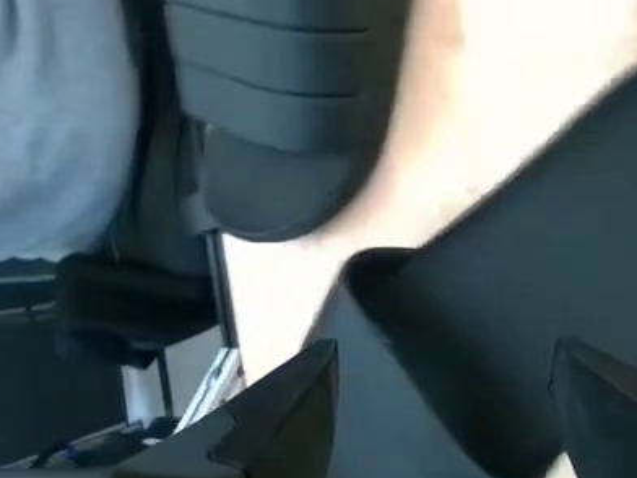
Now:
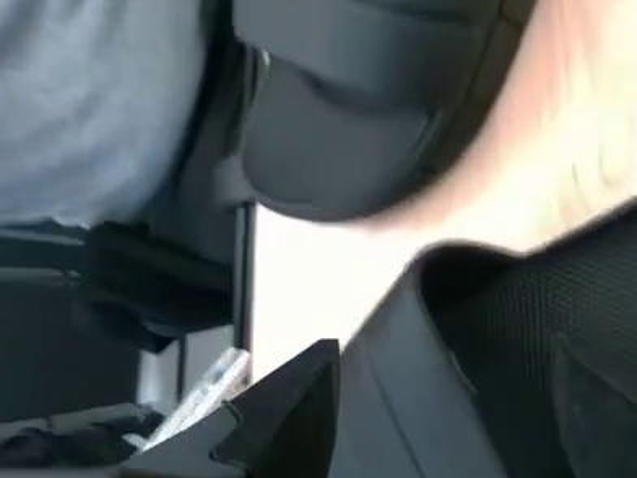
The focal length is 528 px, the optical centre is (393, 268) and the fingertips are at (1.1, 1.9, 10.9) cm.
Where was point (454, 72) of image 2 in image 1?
[349, 128]
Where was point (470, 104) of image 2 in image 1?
[366, 145]
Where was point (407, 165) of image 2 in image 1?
[330, 194]
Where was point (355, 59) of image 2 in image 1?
[277, 127]
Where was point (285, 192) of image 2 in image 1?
[243, 223]
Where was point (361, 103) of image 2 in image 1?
[288, 154]
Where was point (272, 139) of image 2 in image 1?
[226, 184]
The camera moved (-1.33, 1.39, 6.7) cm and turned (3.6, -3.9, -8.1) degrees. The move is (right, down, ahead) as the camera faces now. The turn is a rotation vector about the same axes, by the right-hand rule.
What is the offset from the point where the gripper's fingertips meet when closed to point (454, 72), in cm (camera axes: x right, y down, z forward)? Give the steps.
In image 1: (349, 128)
Lens distortion: small
Without the rotation = (349, 128) rotated by (-3.6, 3.9, 8.1) degrees = (403, 161)
Disparity in y = 161 - 72 = 89 px
Pixels from centre = 161 - 268 = -107 px
Depth = (focal length × move down - pixels from centre × move ahead) / disparity = (528 × 1.39 - (-107) × 6.7) / 89 = (733.92 - (-716.9)) / 89 = 1450.82 / 89 = 16.3 cm
Right of the camera = (x - centre x) × depth / focal length = (454 - 393) × 16.3 / 528 = 1.9 cm
Down from the camera = (y - centre y) × depth / focal length = (72 - 268) × 16.3 / 528 = -6.1 cm
From the fingertips = (right, down, depth) - fingertips = (1.9, -6.1, 16.3) - (1.1, 1.9, 10.9) = (0.8, -8.0, 5.4) cm
Would closing now pinch that exact spot? no
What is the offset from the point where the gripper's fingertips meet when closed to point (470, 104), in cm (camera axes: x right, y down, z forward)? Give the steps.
In image 1: (366, 145)
Lens distortion: small
Without the rotation = (366, 145) rotated by (-3.6, 3.9, 8.1) degrees = (417, 179)
Disparity in y = 179 - 104 = 75 px
Pixels from centre = 179 - 268 = -89 px
Depth = (focal length × move down - pixels from centre × move ahead) / disparity = (528 × 1.39 - (-89) × 6.7) / 75 = (733.92 - (-596.3)) / 75 = 1330.22 / 75 = 17.7 cm
Right of the camera = (x - centre x) × depth / focal length = (470 - 393) × 17.7 / 528 = 2.6 cm
Down from the camera = (y - centre y) × depth / focal length = (104 - 268) × 17.7 / 528 = -5.5 cm
From the fingertips = (right, down, depth) - fingertips = (2.6, -5.5, 17.7) - (1.1, 1.9, 10.9) = (1.5, -7.4, 6.8) cm
Would closing now pinch that exact spot? no
